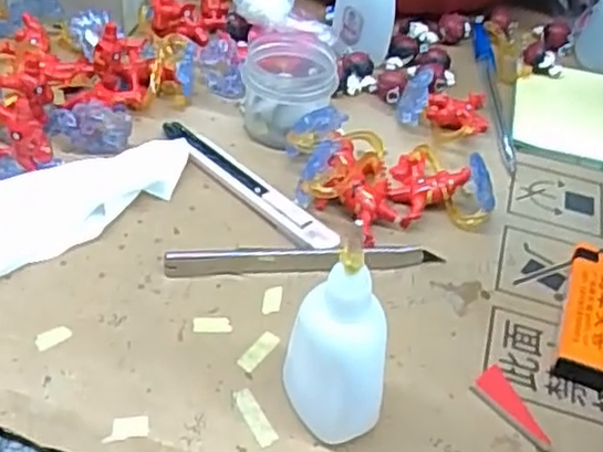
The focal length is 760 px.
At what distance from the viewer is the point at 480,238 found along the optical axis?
0.404 metres

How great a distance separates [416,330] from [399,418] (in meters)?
0.049

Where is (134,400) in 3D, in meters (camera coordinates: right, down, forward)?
(-0.067, 0.070, 0.306)

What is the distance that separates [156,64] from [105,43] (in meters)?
0.039

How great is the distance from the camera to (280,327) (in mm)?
342

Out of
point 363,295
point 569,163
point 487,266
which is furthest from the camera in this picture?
point 569,163

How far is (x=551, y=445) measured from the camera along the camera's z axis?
0.310 m

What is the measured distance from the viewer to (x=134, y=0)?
1.747 ft

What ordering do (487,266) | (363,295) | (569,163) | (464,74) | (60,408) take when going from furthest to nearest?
(464,74) → (569,163) → (487,266) → (60,408) → (363,295)

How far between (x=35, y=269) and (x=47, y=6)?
22.4cm

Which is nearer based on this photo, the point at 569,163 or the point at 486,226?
the point at 486,226

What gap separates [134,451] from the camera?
292mm

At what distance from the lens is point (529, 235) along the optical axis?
1.341ft

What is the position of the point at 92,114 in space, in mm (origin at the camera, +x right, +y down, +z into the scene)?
(-114, -61, 408)

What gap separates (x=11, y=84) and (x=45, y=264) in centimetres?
11.5

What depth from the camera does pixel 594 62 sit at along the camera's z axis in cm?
54.4

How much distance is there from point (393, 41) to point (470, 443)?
29.3 centimetres

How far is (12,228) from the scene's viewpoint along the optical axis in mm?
367

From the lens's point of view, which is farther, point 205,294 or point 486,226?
point 486,226

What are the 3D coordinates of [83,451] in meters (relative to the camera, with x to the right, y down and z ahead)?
(-0.083, 0.086, 0.290)

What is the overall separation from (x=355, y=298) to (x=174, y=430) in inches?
3.79

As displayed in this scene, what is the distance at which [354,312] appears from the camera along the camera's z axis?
26.2 cm
